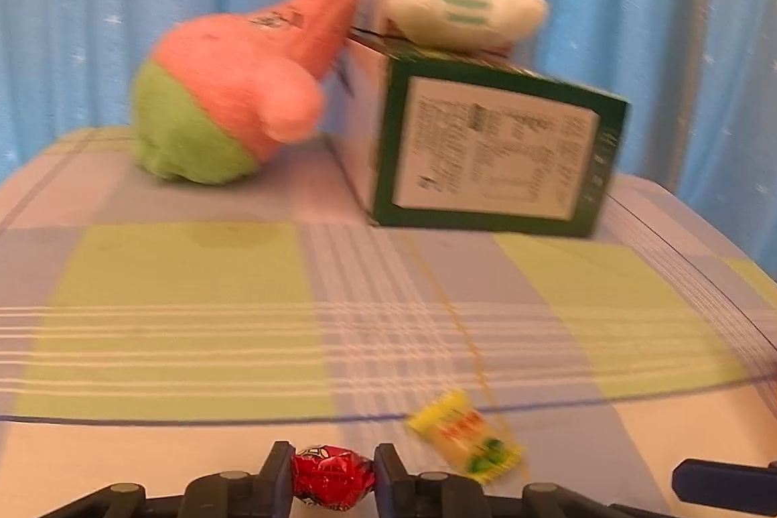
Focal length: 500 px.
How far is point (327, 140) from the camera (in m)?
0.495
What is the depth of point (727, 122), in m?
0.577
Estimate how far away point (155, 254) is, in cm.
29.7
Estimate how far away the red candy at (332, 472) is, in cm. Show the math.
Actual size: about 1.8 cm
Edge pixels: (326, 507), (338, 447)
Size in pixels = sqrt((338 - 326)^2 + (507 - 447)^2) = 61 px
Depth = focal length * actual size / size in pixels = 500 * 1.8 / 61 = 14.8 cm
